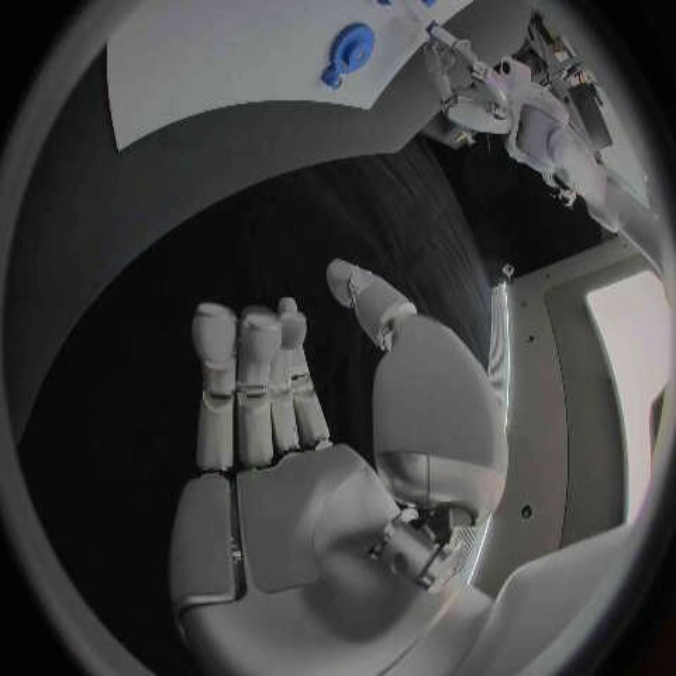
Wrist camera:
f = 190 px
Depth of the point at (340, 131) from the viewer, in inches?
about 11.7 in
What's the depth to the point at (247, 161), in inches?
about 8.4 in
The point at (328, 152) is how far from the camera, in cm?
about 34.9 cm
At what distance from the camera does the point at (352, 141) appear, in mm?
about 364 mm
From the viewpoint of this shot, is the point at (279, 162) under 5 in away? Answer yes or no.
no
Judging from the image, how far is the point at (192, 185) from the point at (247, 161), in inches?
about 3.4 in
